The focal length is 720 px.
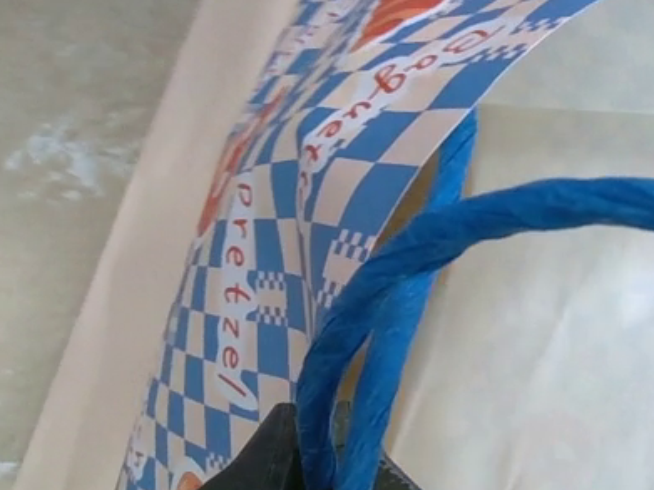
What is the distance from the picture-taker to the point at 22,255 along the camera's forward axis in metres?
0.374

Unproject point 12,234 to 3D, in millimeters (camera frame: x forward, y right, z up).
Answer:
(373, -159, 5)

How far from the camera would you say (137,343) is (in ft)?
1.245

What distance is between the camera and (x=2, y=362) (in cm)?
36.7

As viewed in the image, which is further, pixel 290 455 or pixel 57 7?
pixel 57 7

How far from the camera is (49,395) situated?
0.373 m

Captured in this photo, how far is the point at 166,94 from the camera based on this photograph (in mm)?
404

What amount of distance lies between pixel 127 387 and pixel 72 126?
0.139 meters

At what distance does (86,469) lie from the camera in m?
0.373

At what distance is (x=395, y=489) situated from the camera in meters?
0.091

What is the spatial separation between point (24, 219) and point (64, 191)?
0.081 ft

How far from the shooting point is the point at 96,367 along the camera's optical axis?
1.254 feet

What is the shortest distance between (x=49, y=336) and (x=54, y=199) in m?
0.071

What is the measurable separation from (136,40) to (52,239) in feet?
0.382

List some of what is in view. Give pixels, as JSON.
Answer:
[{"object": "blue handle", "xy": [648, 209]}]

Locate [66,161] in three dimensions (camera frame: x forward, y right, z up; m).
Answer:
(0.384, -0.136, 0.043)

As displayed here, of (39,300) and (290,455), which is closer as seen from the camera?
(290,455)
